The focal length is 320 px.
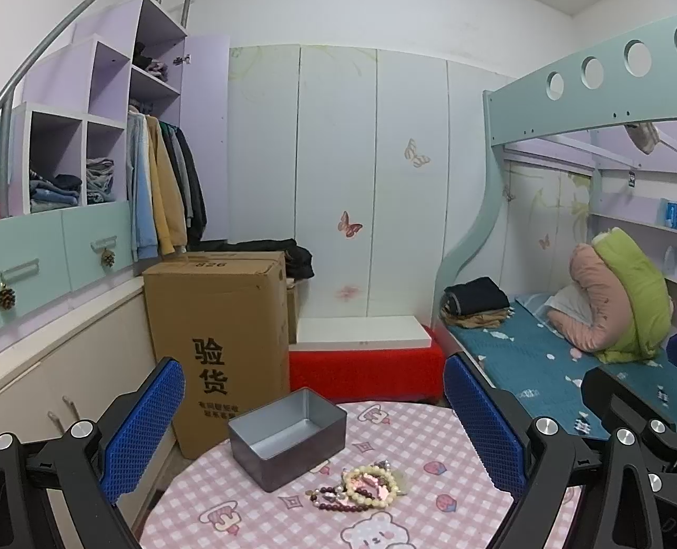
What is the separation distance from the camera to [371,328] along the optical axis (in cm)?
161.5

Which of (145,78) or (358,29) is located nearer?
(145,78)

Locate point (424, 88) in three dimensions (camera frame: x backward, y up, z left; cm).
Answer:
(-147.9, 97.9, -47.5)

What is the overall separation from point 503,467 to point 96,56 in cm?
136.8

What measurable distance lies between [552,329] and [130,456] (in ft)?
5.983

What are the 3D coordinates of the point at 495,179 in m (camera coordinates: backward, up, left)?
(-1.591, 0.514, -0.877)

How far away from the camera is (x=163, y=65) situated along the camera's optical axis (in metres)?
1.119

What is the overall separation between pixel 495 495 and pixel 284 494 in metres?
0.279

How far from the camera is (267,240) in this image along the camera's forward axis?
1.471m

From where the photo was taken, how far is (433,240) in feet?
5.533

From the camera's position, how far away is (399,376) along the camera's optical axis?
1.459 m

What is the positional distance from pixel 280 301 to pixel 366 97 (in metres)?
1.116

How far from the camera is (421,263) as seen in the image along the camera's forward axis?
1.713 metres

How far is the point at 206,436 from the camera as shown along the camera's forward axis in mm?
1083

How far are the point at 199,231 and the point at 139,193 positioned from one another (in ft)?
1.496

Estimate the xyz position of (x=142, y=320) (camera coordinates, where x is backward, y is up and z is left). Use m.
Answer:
(-0.934, -0.156, 0.650)

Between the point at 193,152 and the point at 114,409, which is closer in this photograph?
the point at 114,409

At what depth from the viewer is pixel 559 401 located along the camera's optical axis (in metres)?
0.885

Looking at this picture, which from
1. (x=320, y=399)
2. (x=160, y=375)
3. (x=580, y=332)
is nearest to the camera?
(x=160, y=375)

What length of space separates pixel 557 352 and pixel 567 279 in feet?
2.773

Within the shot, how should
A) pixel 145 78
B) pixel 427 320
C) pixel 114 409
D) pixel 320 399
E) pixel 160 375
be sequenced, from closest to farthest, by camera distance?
pixel 114 409 → pixel 160 375 → pixel 320 399 → pixel 145 78 → pixel 427 320

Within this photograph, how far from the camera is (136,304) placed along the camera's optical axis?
902mm

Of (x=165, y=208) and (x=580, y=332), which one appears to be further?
(x=580, y=332)
